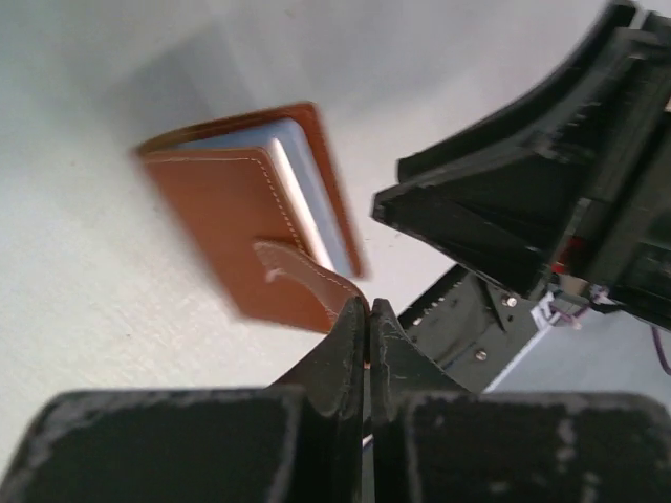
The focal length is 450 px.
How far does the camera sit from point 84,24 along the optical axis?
20.7cm

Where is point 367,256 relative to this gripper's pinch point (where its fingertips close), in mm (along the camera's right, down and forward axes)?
(11, -15, 162)

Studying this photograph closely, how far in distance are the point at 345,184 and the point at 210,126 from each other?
0.089 m

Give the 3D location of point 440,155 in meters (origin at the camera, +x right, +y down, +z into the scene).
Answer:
(0.051, -0.046, 0.214)

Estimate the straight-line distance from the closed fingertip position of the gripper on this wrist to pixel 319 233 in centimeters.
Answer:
4.3

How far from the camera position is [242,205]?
0.188 meters

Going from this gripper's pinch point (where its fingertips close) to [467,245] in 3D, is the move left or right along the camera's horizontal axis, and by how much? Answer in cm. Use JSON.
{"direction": "right", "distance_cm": 4.5}

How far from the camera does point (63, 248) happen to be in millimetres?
226

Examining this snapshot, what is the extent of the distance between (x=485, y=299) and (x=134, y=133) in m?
0.288

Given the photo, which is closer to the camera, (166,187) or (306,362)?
(306,362)

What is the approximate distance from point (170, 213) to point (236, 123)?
5.9 cm

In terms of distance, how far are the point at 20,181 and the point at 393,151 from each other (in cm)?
20.2

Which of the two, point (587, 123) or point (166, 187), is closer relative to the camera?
point (587, 123)

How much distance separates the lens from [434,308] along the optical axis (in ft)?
1.151

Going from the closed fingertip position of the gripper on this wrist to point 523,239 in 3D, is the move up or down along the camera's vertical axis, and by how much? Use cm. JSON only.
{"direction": "up", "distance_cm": 2.3}

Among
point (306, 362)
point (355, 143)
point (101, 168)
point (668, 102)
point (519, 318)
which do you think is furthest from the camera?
point (519, 318)

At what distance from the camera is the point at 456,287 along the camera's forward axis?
0.356 metres

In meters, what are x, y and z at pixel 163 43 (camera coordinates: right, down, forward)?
(-0.082, -0.100, 0.223)

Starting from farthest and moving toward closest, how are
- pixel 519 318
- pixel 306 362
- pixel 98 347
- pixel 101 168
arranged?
pixel 519 318
pixel 98 347
pixel 101 168
pixel 306 362

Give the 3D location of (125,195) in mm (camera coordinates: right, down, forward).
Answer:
(-104, -28, 232)

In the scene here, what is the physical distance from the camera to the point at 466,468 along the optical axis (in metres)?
0.029

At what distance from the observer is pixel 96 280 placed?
236 millimetres

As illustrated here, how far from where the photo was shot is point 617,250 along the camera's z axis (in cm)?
15.2

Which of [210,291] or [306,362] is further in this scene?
[210,291]

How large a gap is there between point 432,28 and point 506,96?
8.6 cm

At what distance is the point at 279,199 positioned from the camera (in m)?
0.173

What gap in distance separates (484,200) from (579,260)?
4.3 centimetres
